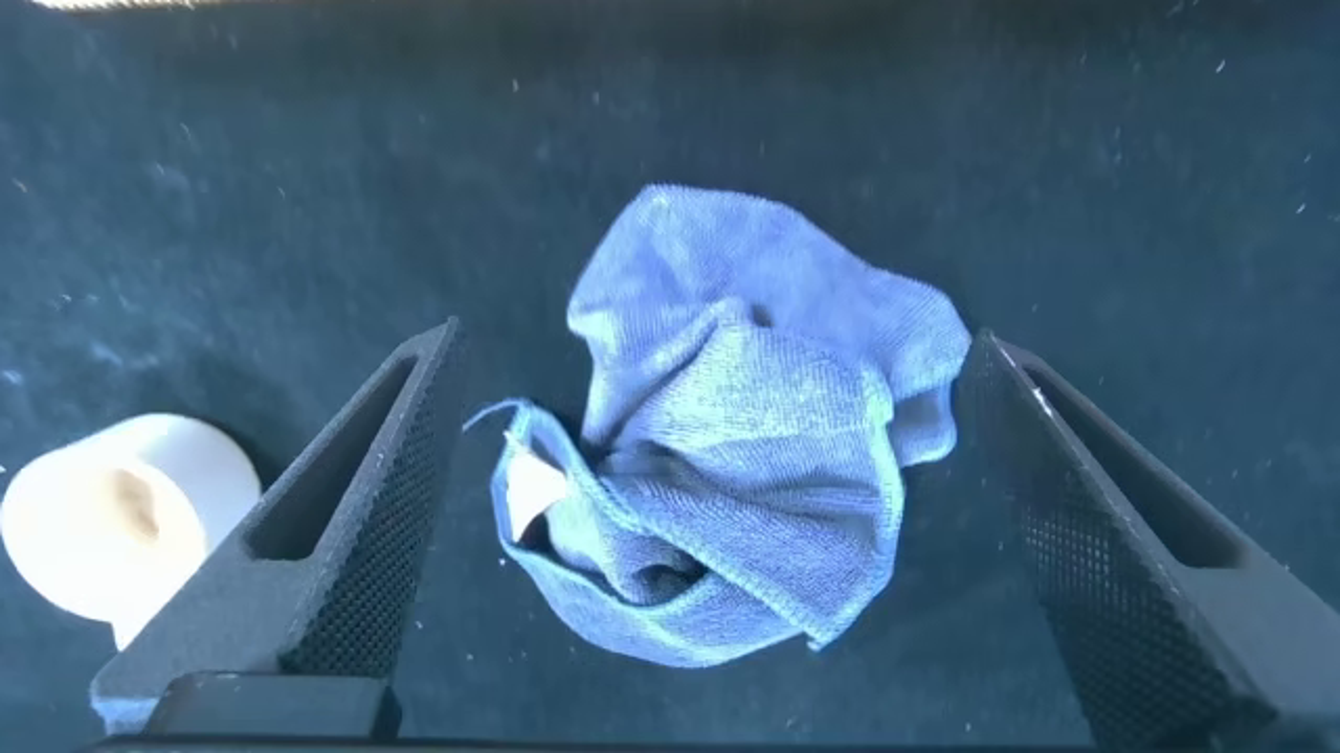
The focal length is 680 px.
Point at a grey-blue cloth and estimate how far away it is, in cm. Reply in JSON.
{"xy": [779, 354], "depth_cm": 16.1}
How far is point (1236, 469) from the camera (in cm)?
23.1
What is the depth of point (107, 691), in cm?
6.1
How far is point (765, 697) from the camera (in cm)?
25.5
